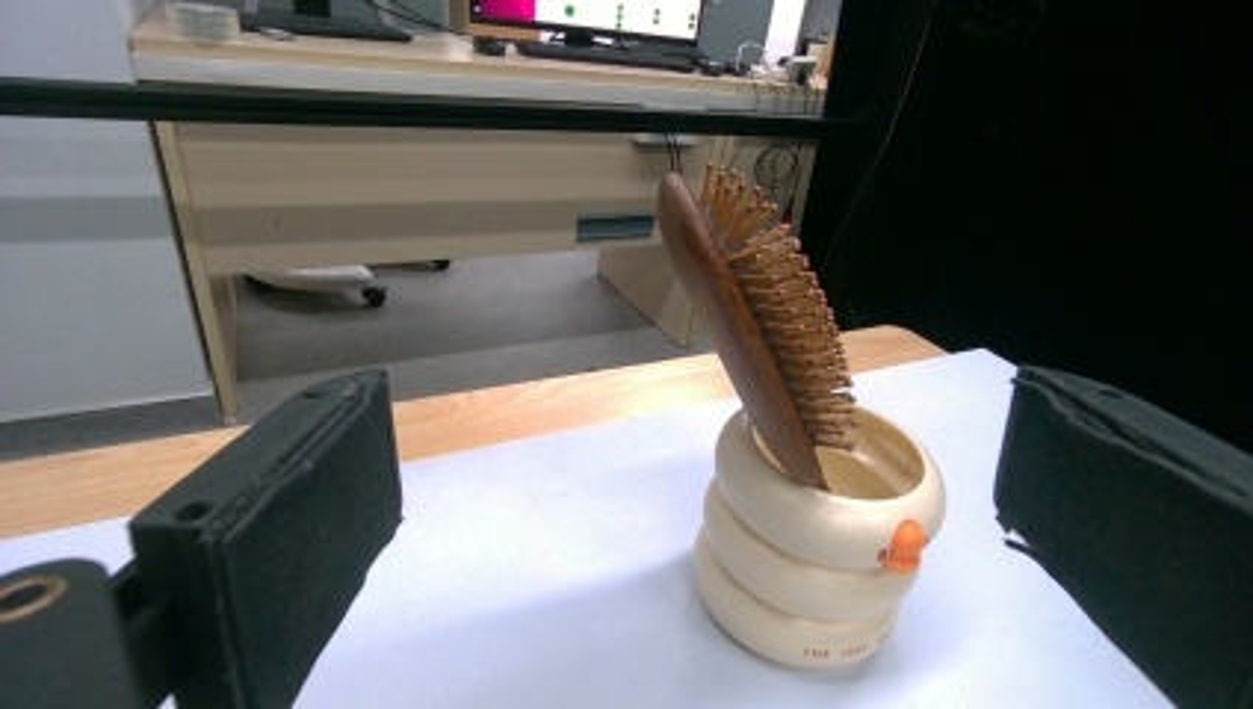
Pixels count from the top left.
The brown wooden hairbrush: how wide? In inches, please.
Answer: 1.5 inches
Give the depth of the brown wooden hairbrush relative to the camera. In inches, please.
Answer: It's 8.1 inches away.
How much does the brown wooden hairbrush measure along its longest side? In inches, please.
Answer: Around 4.2 inches, longest side.
